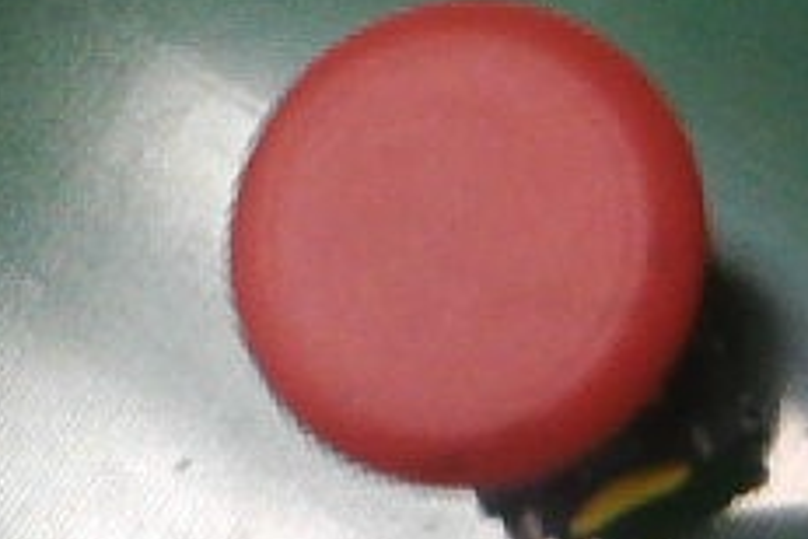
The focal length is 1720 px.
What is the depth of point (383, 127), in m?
0.126
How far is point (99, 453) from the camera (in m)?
0.209
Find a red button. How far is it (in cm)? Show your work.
Position in the image: (470, 225)
Endpoints: (361, 461), (578, 26)
Apparent size = √((578 - 361)² + (461 - 26)²) = 486 px
True size ≈ 3.6 cm
Distance from the camera = focal length × true size / apparent size = 1720 × 3.6 / 486 = 12.7 cm
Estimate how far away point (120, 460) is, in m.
0.209
